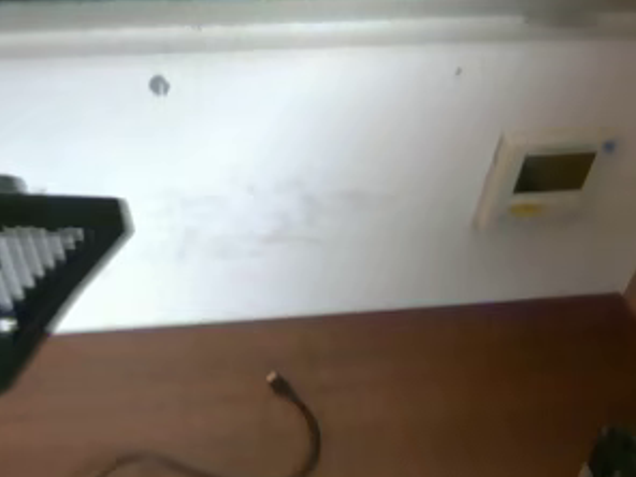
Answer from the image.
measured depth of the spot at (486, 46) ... 25.4 inches
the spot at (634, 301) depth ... 36.9 inches
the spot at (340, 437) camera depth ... 29.7 inches
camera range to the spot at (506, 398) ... 32.0 inches
